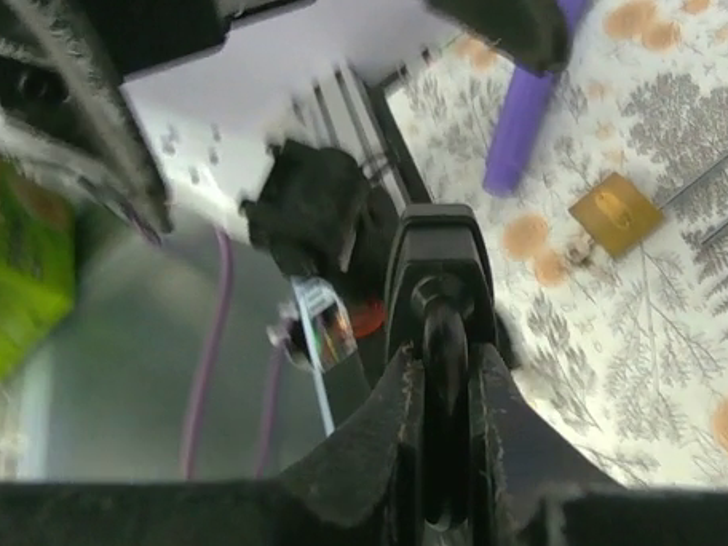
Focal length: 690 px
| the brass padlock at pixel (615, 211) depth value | 46.6 cm |
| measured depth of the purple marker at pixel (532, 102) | 55.4 cm |
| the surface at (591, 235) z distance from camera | 47.7 cm |
